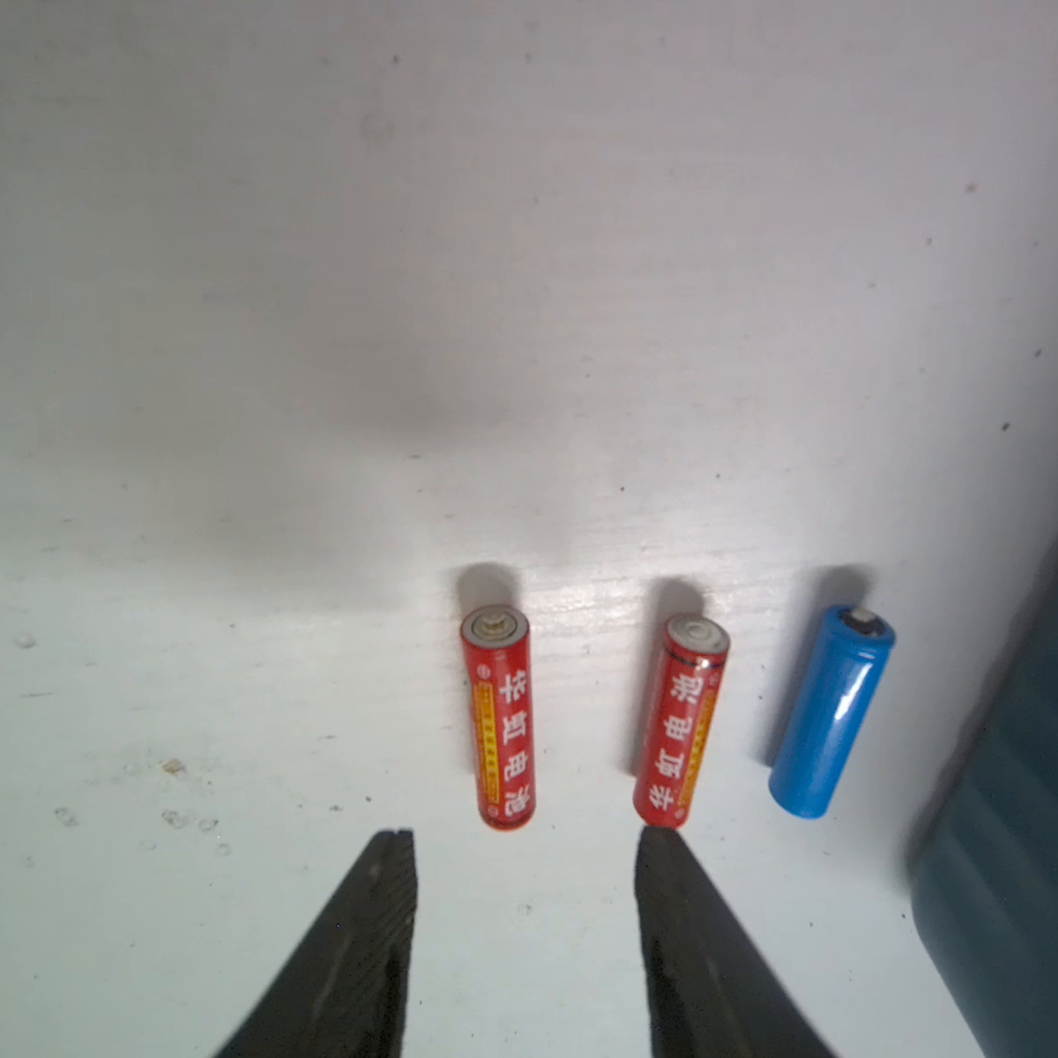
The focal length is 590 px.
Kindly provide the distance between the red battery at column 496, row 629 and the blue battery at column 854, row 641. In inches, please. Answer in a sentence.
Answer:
I get 2.8 in.
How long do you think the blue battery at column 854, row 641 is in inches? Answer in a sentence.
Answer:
It measures roughly 2.0 in.
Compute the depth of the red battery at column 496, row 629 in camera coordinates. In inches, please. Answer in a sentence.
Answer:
That's 4.4 in.
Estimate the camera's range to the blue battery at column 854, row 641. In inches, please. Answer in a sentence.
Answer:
It's 4.7 in away.
